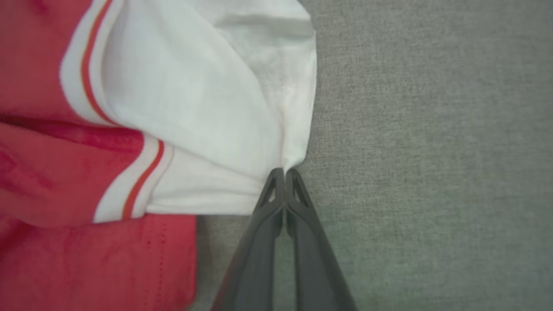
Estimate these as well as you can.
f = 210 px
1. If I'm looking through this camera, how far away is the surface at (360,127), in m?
About 0.110m.
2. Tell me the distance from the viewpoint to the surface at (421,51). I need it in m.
About 0.110m.
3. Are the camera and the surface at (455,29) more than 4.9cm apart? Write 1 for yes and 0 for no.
1
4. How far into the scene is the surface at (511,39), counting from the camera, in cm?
About 10.4cm.
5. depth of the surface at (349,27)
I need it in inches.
About 4.5in.
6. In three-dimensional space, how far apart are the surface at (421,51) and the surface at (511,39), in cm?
About 4.8cm.
